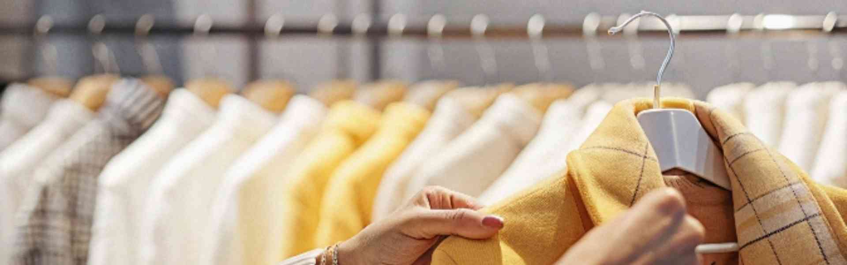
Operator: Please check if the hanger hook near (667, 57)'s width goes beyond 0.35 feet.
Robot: No
